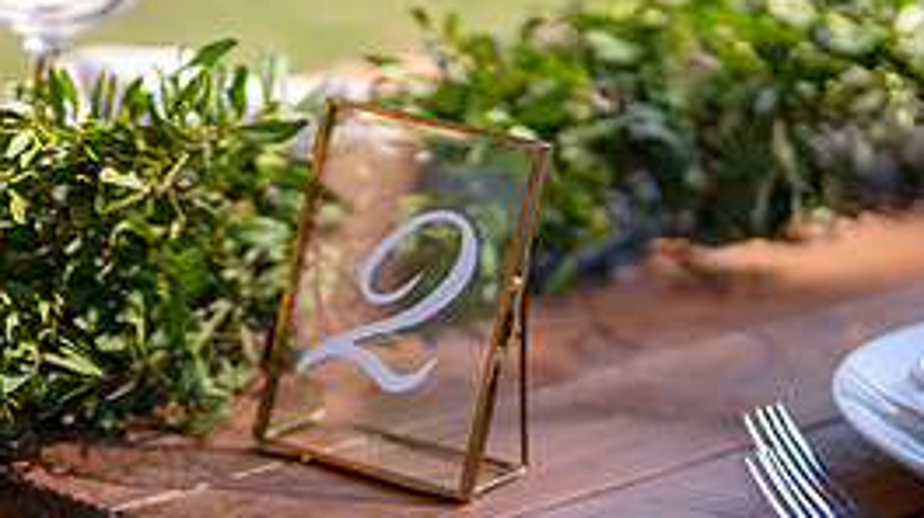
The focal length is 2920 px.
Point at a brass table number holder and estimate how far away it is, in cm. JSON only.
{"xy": [407, 306], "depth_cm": 132.1}
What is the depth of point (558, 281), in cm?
153.2
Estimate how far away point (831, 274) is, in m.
1.58
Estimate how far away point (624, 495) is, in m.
1.27
